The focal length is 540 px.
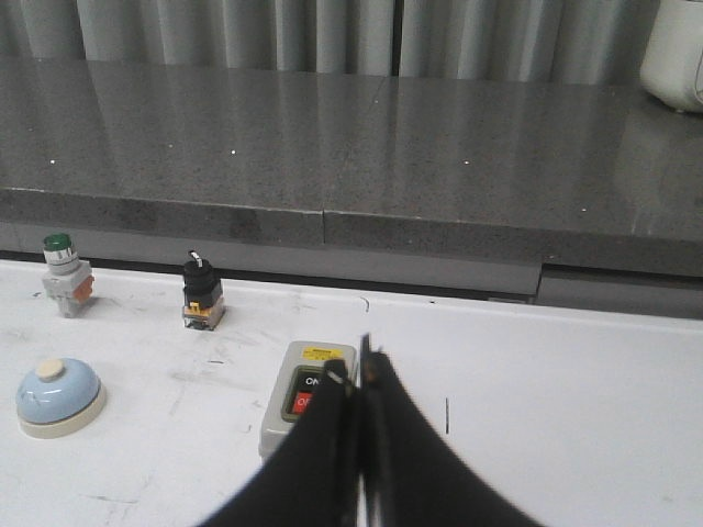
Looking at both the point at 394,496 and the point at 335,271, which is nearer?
the point at 394,496

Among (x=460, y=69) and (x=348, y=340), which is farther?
(x=460, y=69)

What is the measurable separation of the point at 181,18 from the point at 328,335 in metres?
0.864

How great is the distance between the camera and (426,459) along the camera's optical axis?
0.074m

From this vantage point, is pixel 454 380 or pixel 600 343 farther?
pixel 600 343

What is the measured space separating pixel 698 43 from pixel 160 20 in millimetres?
945

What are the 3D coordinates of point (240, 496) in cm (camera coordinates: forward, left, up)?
(6.6, 1.3, -3.0)

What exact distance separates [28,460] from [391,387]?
406 mm

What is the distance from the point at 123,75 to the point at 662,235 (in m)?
0.942

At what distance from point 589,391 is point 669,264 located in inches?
6.06

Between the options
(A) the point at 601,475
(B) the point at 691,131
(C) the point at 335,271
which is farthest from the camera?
(B) the point at 691,131

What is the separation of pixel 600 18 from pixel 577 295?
684 millimetres

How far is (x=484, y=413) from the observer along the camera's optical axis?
44.3cm

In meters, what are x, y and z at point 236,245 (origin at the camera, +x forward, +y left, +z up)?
(0.591, 0.122, 0.006)

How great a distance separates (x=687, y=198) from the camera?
0.582 meters

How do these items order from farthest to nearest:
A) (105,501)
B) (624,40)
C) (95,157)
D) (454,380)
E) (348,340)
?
(624,40) > (95,157) > (348,340) > (454,380) > (105,501)

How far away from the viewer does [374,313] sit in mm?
556

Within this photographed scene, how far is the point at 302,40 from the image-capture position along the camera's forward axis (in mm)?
1105

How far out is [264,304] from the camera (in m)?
0.567

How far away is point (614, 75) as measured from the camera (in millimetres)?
1046

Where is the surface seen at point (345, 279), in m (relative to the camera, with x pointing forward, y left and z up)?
(0.605, 0.003, -0.032)

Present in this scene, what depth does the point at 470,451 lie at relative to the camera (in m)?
0.410

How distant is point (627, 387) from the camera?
0.470 metres
